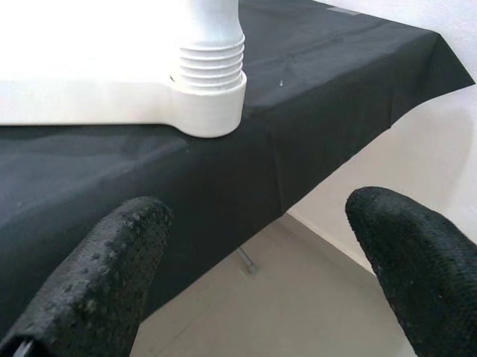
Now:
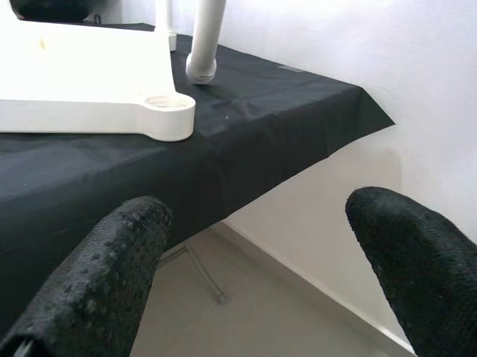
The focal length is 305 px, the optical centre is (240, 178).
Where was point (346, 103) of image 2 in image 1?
[420, 55]
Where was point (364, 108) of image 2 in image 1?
[439, 60]
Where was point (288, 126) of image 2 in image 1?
[352, 90]
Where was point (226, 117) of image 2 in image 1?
[281, 84]
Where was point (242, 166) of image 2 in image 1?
[297, 147]
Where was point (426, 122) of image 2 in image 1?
out of view
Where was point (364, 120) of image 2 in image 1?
[439, 77]
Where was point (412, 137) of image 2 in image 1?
out of view
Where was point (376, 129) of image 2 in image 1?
[453, 87]
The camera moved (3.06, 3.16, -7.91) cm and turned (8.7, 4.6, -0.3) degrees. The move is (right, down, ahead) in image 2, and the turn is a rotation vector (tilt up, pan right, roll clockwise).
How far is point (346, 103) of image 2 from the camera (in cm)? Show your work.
Match in image 1: (420, 55)
Lens distortion: small
Corrected for the turn = (420, 55) rotated by (-8.7, -4.6, 0.3) degrees = (382, 111)
Parallax in x = 382 - 346 = 36 px
Pixels from centre = 382 - 240 = 142 px
Depth = (focal length · move right - pixels from centre · move ahead) / parallax = (305 · 3.06 - 142 · (-7.91)) / 36 = (933.3 - (-1123.22)) / 36 = 2056.52 / 36 = 57.1 cm
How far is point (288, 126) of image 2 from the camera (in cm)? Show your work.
Match in image 1: (352, 90)
Lens distortion: small
Corrected for the turn = (352, 90) rotated by (-8.7, -4.6, 0.3) degrees = (322, 140)
Parallax in x = 322 - 288 = 34 px
Pixels from centre = 322 - 240 = 82 px
Depth = (focal length · move right - pixels from centre · move ahead) / parallax = (305 · 3.06 - 82 · (-7.91)) / 34 = (933.3 - (-648.62)) / 34 = 1581.92 / 34 = 46.5 cm
